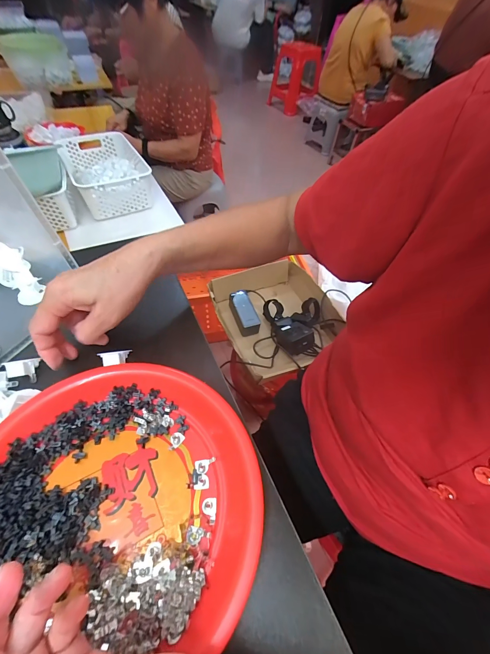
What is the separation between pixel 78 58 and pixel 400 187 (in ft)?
8.256

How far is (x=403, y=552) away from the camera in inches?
12.59

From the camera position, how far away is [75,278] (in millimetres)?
254

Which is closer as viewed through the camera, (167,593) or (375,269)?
(167,593)

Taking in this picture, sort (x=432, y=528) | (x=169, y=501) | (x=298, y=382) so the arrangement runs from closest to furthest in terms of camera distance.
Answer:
(x=169, y=501), (x=432, y=528), (x=298, y=382)

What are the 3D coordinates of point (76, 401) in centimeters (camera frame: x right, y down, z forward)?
(-15.9, 7.0, 27.2)

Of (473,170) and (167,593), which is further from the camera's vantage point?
(167,593)

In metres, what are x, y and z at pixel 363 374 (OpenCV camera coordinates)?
(0.117, 0.046, 0.282)

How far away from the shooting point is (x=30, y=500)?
8.87 inches

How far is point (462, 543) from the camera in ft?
0.845

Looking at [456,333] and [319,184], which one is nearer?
[456,333]

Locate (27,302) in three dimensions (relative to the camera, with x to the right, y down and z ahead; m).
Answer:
(-0.260, -0.029, 0.343)

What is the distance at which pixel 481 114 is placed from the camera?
0.505ft

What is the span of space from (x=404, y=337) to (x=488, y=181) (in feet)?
0.380

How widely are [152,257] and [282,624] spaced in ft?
1.006

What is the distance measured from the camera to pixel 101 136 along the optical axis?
3.117 feet

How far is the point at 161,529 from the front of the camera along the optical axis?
0.742 ft

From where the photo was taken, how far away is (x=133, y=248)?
27.2 centimetres

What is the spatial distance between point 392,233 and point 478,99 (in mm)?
84

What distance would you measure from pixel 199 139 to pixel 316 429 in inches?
49.26

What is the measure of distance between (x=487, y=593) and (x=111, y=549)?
14.38 inches

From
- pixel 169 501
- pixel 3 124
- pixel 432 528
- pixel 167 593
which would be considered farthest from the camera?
pixel 3 124

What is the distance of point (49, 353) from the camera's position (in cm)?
27.6
